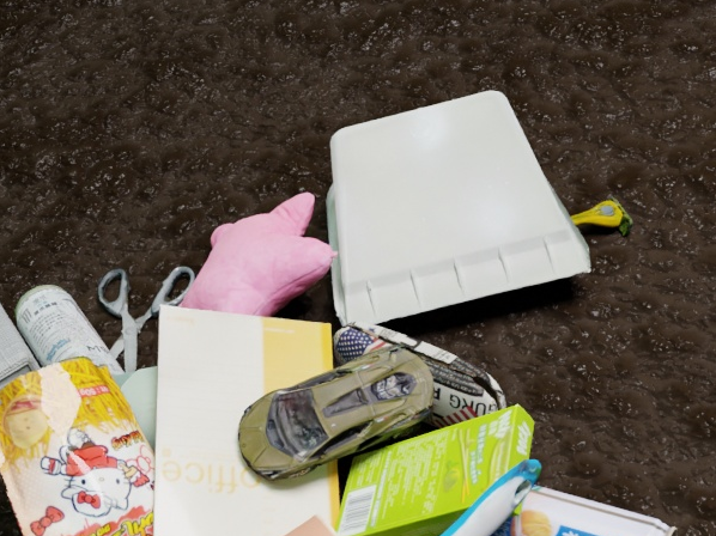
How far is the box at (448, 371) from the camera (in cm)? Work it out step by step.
Opposite edges: (338, 330), (493, 412)
Real span ≈ 14.4 cm
Span in pixels = √((493 − 338)² + (412 − 330)²) = 175 px
Focal length ≈ 1100 px
Depth = focal length × real span / span in pixels = 1100 × 14.4 / 175 = 90.5 cm
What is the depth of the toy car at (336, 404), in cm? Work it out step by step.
Opposite edges: (240, 453), (431, 375)
Real span ≈ 15.8 cm
Span in pixels = √((431 − 240)² + (453 − 375)²) = 206 px
Depth = focal length × real span / span in pixels = 1100 × 15.8 / 206 = 84.4 cm
